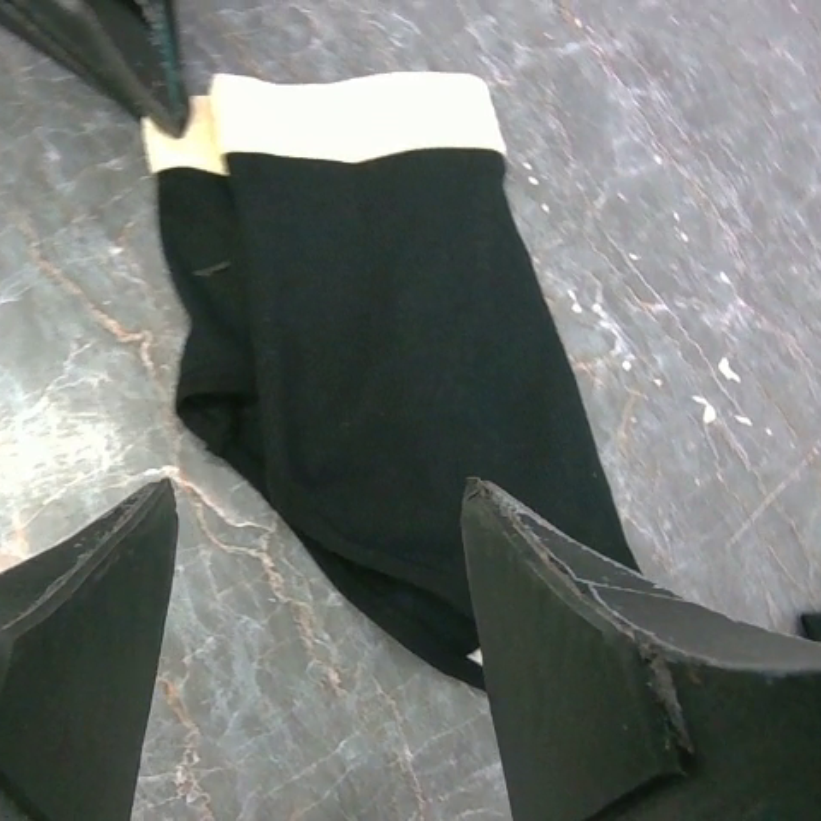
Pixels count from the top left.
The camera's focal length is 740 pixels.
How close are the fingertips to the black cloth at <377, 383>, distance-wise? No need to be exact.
About 4 inches
